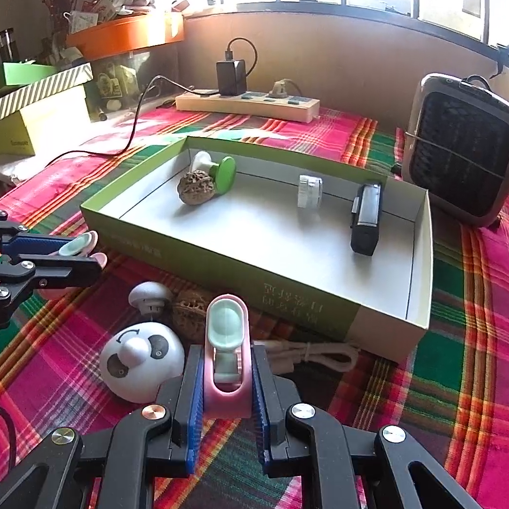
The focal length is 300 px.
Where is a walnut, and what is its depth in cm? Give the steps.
Location: (197, 186)
Edges: (179, 194), (213, 180)
Apparent size = √((213 - 179)² + (194 - 180)²) = 37 px
Actual size ≈ 3.0 cm
Depth = focal length · actual size / apparent size = 300 · 3.0 / 37 = 24.3 cm
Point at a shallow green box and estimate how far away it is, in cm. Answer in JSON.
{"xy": [248, 244], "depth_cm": 21.4}
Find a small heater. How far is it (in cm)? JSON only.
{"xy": [445, 140], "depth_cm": 19.1}
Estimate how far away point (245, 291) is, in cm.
16.7
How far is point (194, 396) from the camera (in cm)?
8.9
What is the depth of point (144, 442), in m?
0.067
